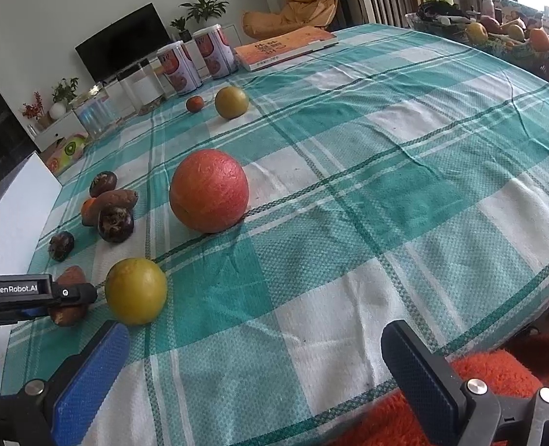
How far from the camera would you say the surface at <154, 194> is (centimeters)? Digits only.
33.5
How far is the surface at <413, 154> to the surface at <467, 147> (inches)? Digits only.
2.3
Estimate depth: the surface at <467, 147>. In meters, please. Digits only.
0.238
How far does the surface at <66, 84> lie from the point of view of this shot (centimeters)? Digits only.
225.5
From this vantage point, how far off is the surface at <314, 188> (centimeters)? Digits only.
26.1
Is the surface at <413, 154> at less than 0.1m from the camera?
nope
